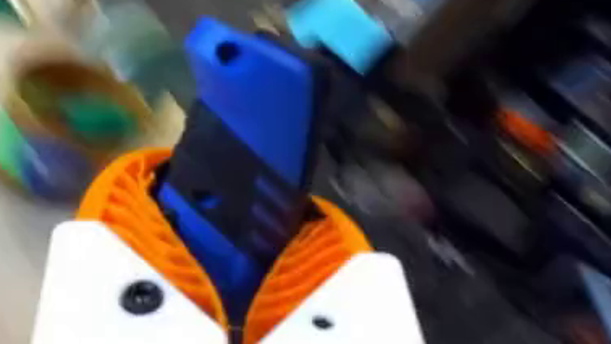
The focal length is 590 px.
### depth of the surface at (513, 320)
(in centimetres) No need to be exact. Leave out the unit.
268

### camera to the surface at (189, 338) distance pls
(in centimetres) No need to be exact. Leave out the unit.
12

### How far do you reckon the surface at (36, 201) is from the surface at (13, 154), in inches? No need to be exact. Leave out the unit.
2

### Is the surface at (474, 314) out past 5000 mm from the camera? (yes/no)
No

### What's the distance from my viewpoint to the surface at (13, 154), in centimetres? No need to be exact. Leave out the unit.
47

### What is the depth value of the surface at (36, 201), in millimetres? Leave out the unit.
497

